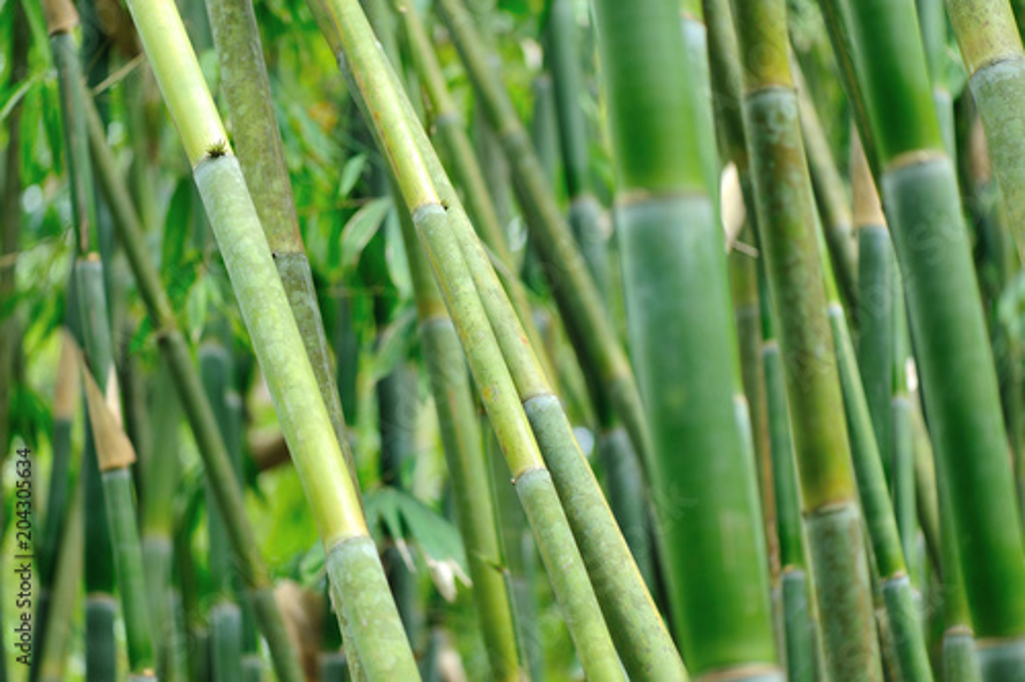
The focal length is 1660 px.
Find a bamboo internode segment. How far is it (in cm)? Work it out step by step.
Pixel: (281, 349)
Opposite edges: (212, 160), (343, 537)
Apparent span = √((343 - 212)² + (537 - 160)²) = 399 px
Real span ≈ 25.1 cm
Depth = focal length · real span / apparent span = 1660 · 25.1 / 399 = 104.4 cm
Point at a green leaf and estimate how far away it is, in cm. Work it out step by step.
Pixel: (419, 535)
Opposite edges: (372, 492), (468, 584)
Apparent span = √((468 - 372)² + (584 - 492)²) = 133 px
Real span ≈ 15.5 cm
Depth = focal length · real span / apparent span = 1660 · 15.5 / 133 = 193.5 cm
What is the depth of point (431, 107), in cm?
159.3
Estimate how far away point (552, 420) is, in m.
1.128
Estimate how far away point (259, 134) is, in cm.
125.1
